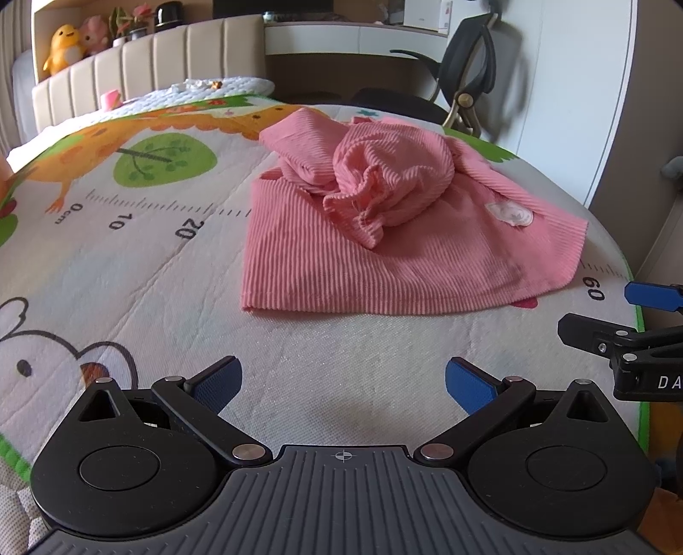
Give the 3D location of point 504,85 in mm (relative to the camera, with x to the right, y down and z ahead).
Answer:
(618, -773, 944)

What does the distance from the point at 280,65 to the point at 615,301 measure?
2007 millimetres

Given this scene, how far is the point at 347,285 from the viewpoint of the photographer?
212mm

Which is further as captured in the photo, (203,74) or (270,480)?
(203,74)

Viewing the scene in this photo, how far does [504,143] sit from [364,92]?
659mm

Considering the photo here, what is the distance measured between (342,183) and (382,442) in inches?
7.68

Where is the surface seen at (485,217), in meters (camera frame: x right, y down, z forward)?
(0.142, -0.069, 0.296)

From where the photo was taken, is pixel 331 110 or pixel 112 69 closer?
pixel 331 110

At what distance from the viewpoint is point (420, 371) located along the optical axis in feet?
0.598

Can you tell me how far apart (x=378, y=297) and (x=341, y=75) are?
2.005 meters

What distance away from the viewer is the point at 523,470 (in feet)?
0.164

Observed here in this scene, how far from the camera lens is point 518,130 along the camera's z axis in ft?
3.060

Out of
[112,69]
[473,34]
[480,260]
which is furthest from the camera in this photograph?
[112,69]

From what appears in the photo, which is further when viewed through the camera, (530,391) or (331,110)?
(331,110)

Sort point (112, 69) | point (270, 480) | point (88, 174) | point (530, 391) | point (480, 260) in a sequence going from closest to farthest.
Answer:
point (270, 480) < point (530, 391) < point (480, 260) < point (88, 174) < point (112, 69)

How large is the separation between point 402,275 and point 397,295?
0.060ft

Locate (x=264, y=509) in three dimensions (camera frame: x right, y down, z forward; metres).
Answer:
(-0.014, 0.039, 0.045)

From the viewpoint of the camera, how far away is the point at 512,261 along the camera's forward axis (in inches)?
9.95

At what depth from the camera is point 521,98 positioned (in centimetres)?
86.9

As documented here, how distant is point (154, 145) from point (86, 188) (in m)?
0.126

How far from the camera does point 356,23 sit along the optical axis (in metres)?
1.202

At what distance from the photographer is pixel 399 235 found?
0.255 meters

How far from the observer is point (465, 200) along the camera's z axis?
0.299 m
